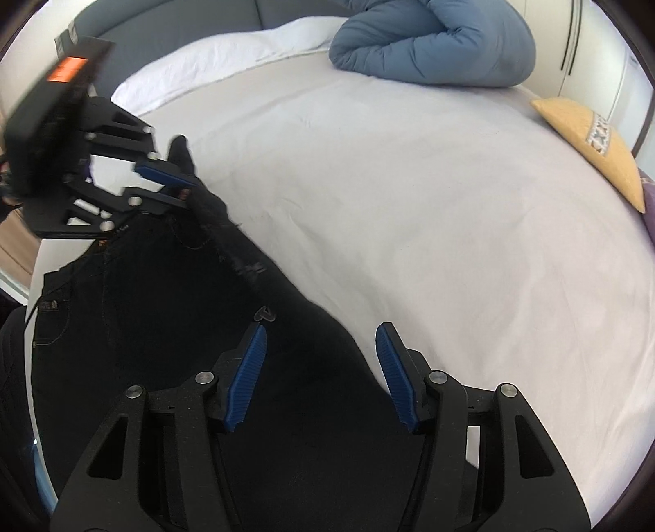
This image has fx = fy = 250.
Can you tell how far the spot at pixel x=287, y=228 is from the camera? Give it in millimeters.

Roughly 214 mm from the viewpoint.

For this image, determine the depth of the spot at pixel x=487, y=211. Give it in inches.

8.2 in.

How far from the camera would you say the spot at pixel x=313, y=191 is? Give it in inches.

Close to 9.3 in.

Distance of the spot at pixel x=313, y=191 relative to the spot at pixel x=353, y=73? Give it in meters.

0.452 m

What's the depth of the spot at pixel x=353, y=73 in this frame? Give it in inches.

Approximately 17.9 in.

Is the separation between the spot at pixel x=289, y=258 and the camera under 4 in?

No.

